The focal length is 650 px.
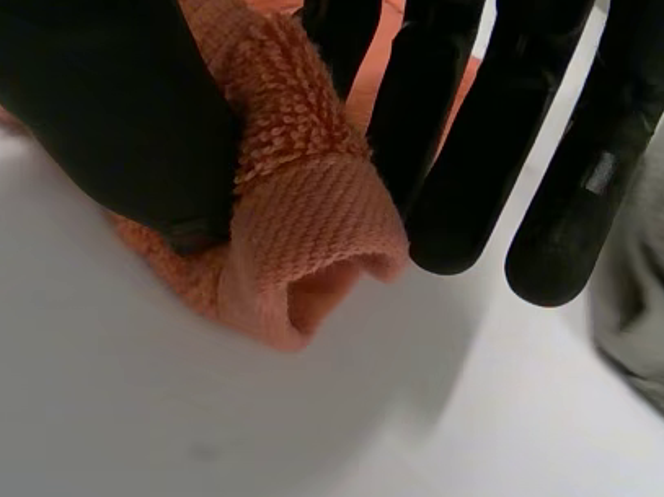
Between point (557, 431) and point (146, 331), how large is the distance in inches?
4.29

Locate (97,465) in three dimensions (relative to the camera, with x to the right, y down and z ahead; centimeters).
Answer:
(-3.6, 3.4, 9.9)

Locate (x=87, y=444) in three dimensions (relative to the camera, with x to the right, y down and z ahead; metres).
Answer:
(-0.038, 0.031, 0.100)

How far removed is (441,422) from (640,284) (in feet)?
0.314

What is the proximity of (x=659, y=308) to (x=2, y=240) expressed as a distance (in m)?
0.173

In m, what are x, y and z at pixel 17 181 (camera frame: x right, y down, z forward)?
(-0.059, -0.012, 0.123)

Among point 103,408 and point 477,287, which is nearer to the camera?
point 103,408

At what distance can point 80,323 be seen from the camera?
4.42 inches

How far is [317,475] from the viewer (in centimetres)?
11.9

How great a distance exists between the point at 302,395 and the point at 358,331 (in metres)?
0.025

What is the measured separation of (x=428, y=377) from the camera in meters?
0.151

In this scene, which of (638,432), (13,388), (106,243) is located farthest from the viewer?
(638,432)

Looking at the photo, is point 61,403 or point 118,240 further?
point 118,240

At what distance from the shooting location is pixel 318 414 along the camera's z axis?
128 millimetres

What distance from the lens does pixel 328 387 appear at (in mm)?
133

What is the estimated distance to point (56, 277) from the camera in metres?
0.115

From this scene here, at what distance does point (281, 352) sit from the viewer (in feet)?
0.430

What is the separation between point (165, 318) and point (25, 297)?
0.080ft

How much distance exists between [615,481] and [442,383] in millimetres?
58

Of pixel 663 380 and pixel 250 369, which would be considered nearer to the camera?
pixel 250 369

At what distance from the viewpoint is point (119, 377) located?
11.0cm

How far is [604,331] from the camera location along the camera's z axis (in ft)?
0.667

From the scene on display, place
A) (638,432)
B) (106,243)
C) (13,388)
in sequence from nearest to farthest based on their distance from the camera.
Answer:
(13,388) → (106,243) → (638,432)
